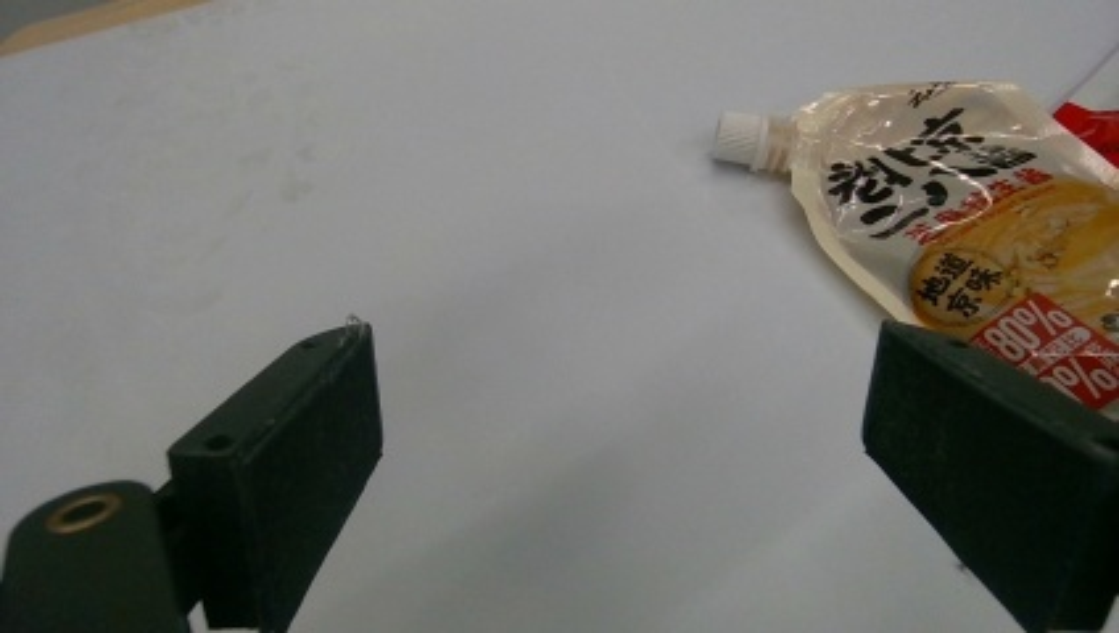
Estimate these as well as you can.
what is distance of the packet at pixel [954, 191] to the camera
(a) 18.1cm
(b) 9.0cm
(a)
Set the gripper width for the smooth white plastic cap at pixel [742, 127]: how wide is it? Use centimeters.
1.7cm.
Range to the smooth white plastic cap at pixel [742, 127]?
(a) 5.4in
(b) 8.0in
(b)
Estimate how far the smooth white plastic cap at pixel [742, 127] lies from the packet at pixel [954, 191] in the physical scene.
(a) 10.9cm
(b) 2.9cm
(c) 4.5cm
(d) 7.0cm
(d)
